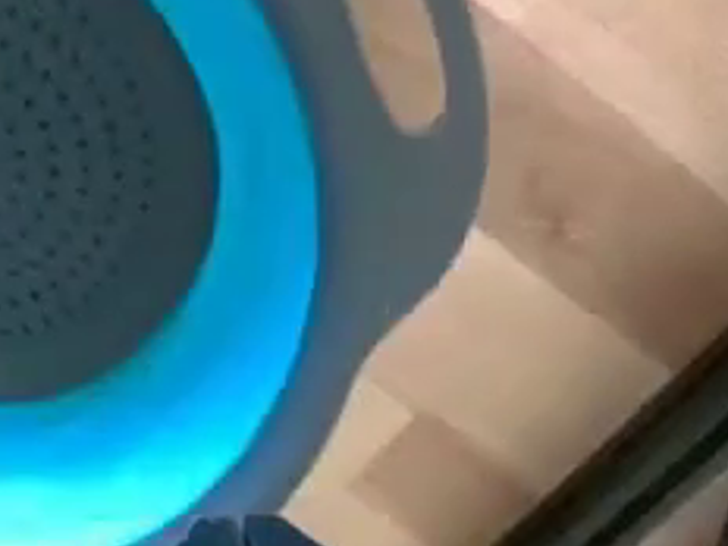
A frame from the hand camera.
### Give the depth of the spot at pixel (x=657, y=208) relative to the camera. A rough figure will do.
Its depth is about 12 in.

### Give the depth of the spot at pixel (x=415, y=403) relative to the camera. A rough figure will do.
Its depth is about 12 in.

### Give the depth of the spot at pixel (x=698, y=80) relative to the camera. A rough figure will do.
Its depth is about 11 in.

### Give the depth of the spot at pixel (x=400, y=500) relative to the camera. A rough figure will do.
Its depth is about 13 in.

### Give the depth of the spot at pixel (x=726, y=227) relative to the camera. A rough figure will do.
Its depth is about 12 in.

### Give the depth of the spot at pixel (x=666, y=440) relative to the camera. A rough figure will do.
Its depth is about 12 in.

